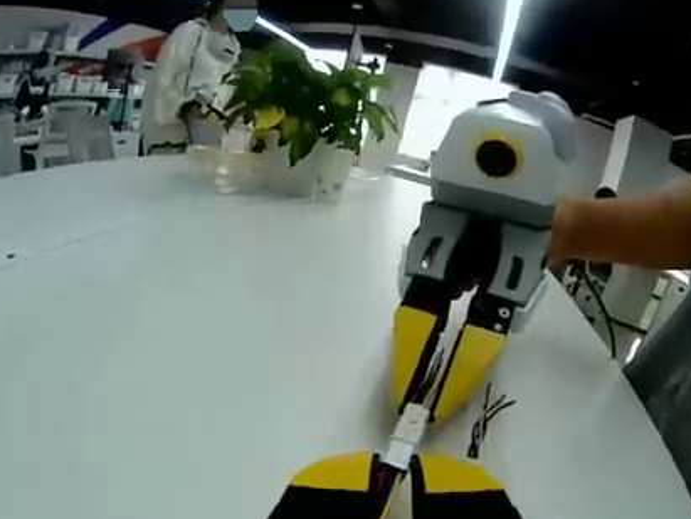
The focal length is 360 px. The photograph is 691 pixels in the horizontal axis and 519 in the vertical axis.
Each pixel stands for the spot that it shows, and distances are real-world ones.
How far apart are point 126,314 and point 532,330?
359mm

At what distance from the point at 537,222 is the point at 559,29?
4.262m

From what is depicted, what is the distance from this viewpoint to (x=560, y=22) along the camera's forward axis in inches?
104.41

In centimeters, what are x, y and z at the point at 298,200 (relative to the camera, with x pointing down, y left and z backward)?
(-11.5, 9.4, -68.8)

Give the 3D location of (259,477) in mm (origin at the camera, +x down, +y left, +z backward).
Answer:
(87, 38, -123)

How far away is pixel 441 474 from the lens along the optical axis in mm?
80

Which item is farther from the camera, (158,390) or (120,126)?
(120,126)

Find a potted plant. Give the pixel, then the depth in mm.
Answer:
(306, 106), 633 mm

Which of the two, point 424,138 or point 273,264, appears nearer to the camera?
point 273,264

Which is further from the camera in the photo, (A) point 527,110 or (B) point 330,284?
(B) point 330,284

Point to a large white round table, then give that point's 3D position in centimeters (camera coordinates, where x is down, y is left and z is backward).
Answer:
(118, 356), at (5.1, 13.3, -16.9)

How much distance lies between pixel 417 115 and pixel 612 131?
10.630 ft

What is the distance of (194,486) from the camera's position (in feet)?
0.361

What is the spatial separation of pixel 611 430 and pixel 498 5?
434.8 centimetres

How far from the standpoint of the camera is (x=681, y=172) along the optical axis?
3.254 metres

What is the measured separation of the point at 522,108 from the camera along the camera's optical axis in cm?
18.5

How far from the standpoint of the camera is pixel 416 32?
4379mm

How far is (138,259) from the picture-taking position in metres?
0.296

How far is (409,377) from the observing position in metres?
0.146
